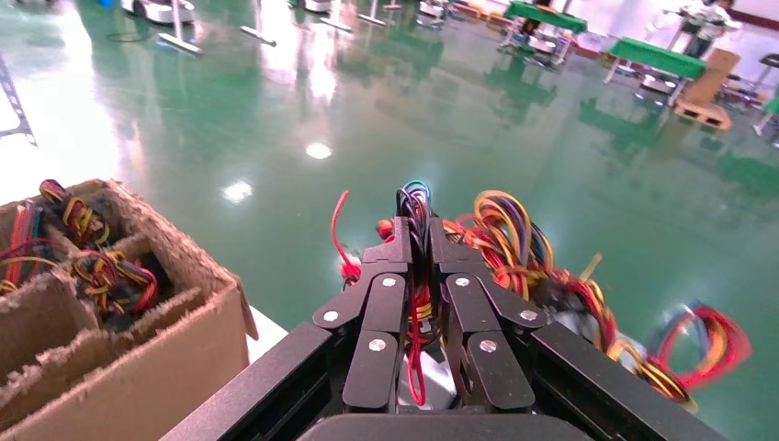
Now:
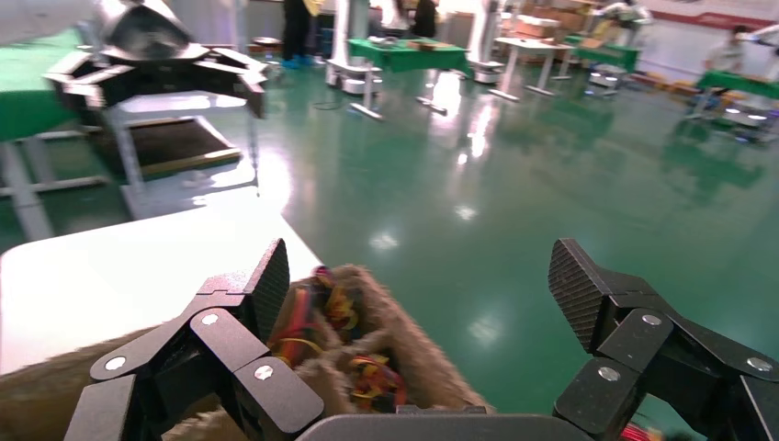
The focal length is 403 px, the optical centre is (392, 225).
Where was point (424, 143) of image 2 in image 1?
[256, 78]
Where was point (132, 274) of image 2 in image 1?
out of view
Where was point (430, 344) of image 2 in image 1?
[181, 236]
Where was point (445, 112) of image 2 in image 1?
[274, 43]
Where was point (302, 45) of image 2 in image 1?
out of view
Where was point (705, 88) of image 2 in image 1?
[512, 18]
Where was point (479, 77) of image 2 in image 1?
[309, 5]
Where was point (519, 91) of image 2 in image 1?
[352, 20]
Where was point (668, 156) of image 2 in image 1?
[489, 82]
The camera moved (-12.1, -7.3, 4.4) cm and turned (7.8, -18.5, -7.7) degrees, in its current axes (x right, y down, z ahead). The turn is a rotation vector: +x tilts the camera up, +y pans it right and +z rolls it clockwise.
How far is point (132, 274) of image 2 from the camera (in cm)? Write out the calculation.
In image 1: out of view, so can't triangulate
Depth ≈ 80.0 cm
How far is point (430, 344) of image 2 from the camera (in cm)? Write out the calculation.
In image 1: (181, 236)
Lens distortion: small
With the camera's turn undone = (181, 236) rotated by (-7.8, 18.5, 7.7) degrees = (323, 270)
Disparity in x = 323 - 430 = -107 px
Pixels from centre = 323 - 392 = -69 px
Depth = (focal length × move right - pixels from centre × move ahead) / disparity = (403 × (-12.1) - (-69) × 4.4) / (-107) = (-4876.3 - (-303.6)) / (-107) = -4572.7 / (-107) = 42.7 cm
